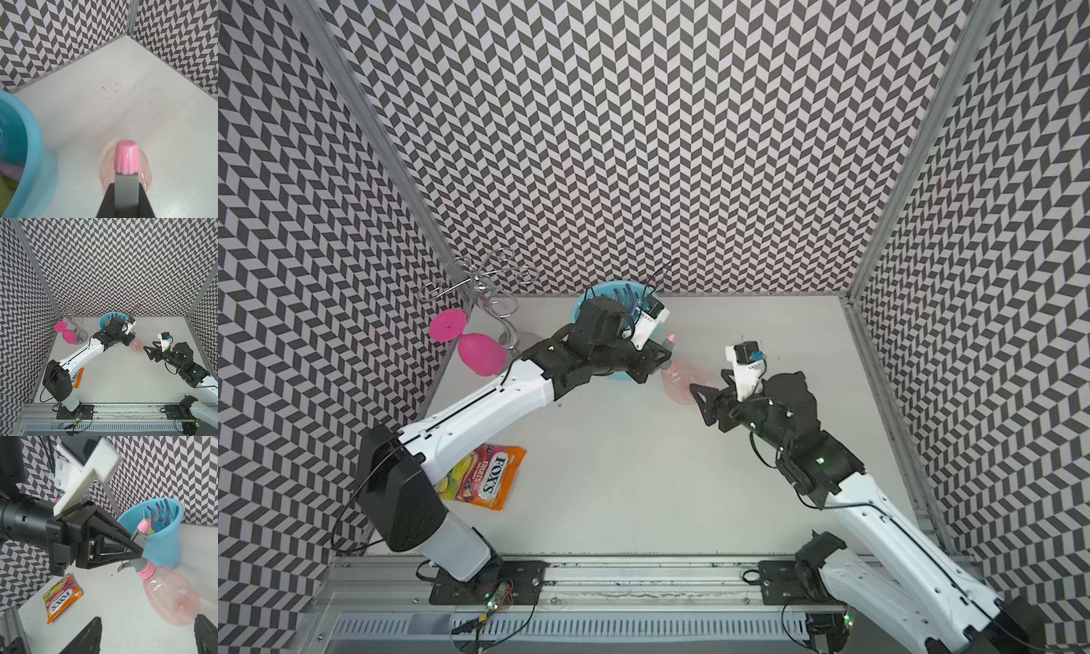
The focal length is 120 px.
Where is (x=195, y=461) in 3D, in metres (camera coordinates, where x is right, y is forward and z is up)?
(0.292, 0.364, 0.268)

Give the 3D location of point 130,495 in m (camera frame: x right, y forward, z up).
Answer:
(0.125, 0.688, 0.263)

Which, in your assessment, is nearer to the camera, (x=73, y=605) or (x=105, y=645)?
(x=105, y=645)

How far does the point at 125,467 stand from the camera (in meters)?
0.601

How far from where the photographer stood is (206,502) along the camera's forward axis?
0.403 metres

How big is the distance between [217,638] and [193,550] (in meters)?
0.426

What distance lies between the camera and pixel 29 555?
66.9 centimetres

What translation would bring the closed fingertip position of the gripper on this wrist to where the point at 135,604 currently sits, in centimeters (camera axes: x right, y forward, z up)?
(5.4, 27.6, -11.9)

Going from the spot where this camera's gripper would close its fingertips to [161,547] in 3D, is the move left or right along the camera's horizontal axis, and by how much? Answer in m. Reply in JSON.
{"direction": "right", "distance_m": 0.117}

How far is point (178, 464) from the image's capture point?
413mm

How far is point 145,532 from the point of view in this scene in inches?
6.87

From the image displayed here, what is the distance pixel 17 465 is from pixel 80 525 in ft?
0.329

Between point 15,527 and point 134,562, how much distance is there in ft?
0.491

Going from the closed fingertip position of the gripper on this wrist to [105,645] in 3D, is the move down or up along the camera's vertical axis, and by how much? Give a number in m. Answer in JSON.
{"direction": "down", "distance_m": 0.197}

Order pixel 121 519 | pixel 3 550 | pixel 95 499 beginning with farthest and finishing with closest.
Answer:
pixel 95 499
pixel 3 550
pixel 121 519

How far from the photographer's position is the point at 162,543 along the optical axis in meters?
0.308

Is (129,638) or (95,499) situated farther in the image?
(95,499)

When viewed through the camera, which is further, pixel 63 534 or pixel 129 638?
pixel 129 638

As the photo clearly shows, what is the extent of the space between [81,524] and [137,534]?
0.079 m

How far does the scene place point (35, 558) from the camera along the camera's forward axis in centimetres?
68.3

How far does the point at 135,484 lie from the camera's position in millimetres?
618

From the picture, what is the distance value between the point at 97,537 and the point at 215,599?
13.28 inches

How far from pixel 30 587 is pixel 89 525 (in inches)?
27.08

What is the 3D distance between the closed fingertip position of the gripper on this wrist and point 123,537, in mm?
100

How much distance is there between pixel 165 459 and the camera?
1.438 ft

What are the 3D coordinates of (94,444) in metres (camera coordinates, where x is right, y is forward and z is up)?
(-0.012, 0.124, 0.088)

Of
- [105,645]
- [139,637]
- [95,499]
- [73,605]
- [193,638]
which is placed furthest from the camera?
[95,499]
